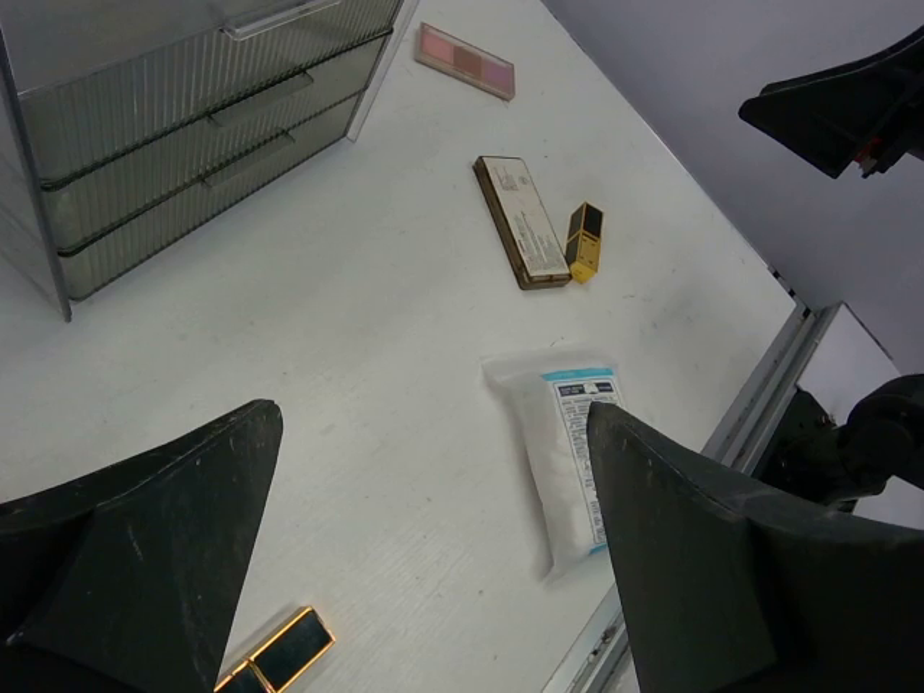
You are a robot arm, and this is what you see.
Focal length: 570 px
The drawer box at (x=188, y=130) vs the sachet packet at (x=556, y=448), closer to tool tip? Reply in plain English. Answer: Between the sachet packet at (x=556, y=448) and the drawer box at (x=188, y=130), the end-of-arm tool is nearest to the drawer box.
Distance from the end of the fingers to the flat gold-edged case at (x=520, y=220), please. Reply in plain English. Answer: The flat gold-edged case at (x=520, y=220) lies roughly 0.367 metres from the fingertips.
my fingertips and the gold-and-black tube at (x=585, y=238): how far apart? Reply in plain English. Answer: Straight-line range from the fingertips to the gold-and-black tube at (x=585, y=238): 0.389 metres.
The dark lipstick tube at (x=275, y=657) right of the gripper? True or false? Answer: false
